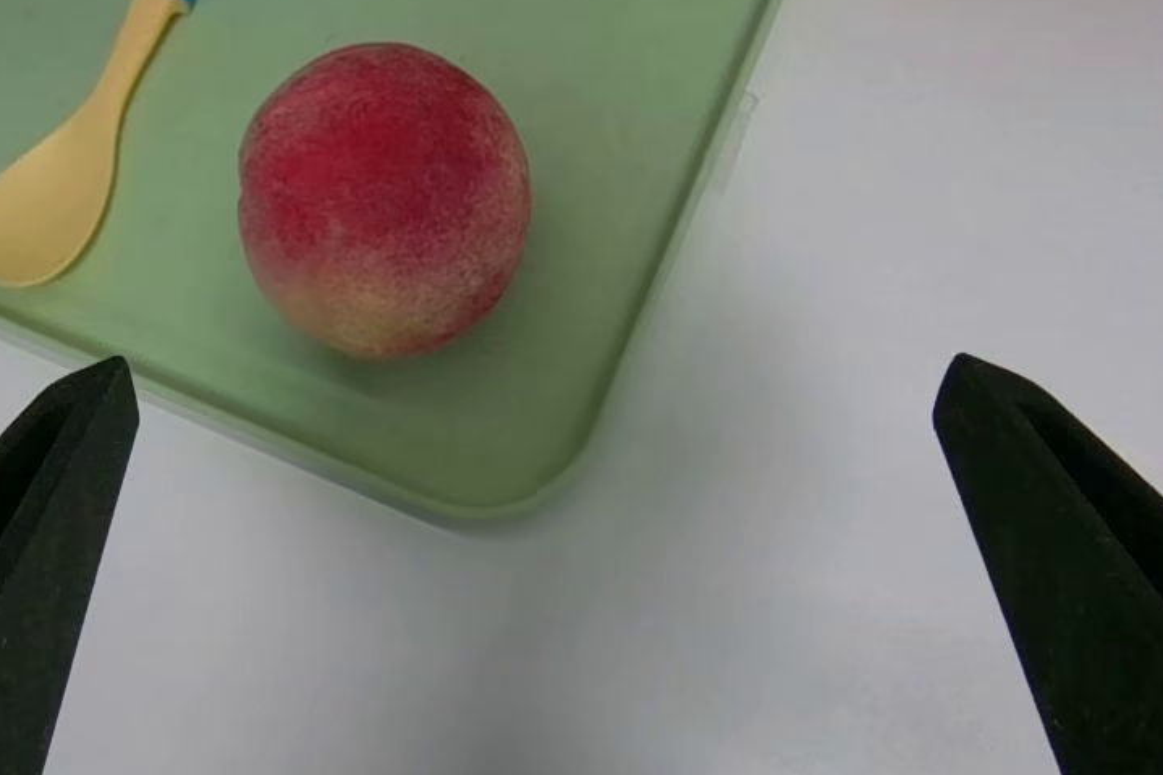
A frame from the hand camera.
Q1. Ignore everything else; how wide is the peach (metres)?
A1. 0.07 metres

